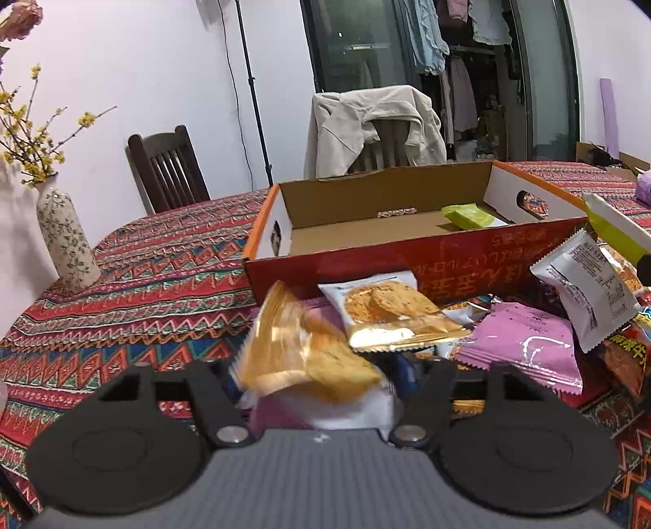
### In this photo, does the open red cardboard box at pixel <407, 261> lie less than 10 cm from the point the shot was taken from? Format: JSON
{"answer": false}

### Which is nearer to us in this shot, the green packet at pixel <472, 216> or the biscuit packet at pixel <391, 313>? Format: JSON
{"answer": "biscuit packet"}

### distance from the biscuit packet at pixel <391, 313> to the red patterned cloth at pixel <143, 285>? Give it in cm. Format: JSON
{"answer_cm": 34.7}

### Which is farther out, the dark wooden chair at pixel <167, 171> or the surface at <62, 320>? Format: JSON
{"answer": "dark wooden chair at pixel <167, 171>"}

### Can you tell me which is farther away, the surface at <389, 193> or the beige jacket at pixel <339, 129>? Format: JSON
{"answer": "beige jacket at pixel <339, 129>"}

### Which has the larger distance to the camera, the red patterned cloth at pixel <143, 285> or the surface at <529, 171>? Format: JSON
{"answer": "surface at <529, 171>"}

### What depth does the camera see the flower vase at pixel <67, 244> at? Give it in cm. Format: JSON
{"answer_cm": 34.8}

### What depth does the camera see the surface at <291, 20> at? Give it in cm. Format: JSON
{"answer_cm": 143.6}

